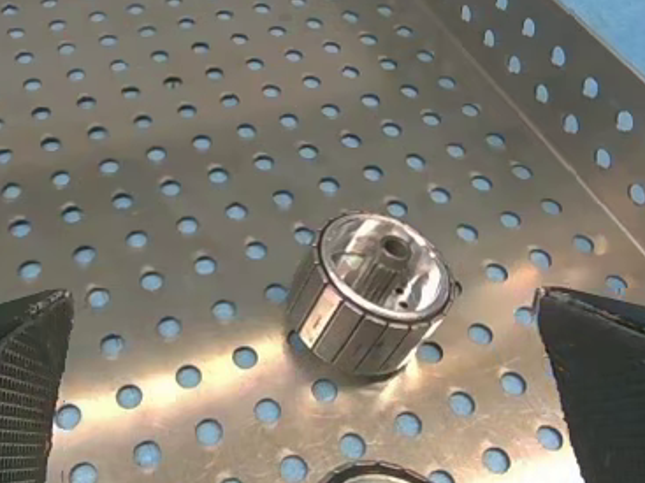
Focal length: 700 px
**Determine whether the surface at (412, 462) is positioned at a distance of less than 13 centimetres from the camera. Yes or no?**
no

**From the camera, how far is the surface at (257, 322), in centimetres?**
20.4

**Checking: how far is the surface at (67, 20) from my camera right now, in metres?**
0.267

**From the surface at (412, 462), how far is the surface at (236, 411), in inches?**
1.9

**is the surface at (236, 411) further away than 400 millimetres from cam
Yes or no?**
no

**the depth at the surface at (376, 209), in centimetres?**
23.6

